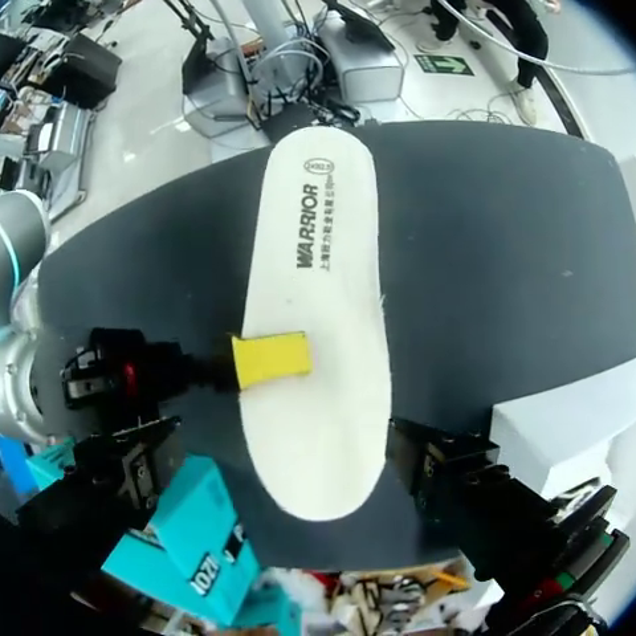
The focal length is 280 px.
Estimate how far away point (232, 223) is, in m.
0.310
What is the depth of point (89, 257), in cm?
37.8
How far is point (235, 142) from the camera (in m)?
0.918
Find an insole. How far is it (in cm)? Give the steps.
Pixel: (316, 427)
Edges: (244, 323), (383, 323)
Apparent size = 383 − 244 = 139 px
Actual size ≈ 7.4 cm
Depth = focal length × actual size / apparent size = 280 × 7.4 / 139 = 14.9 cm
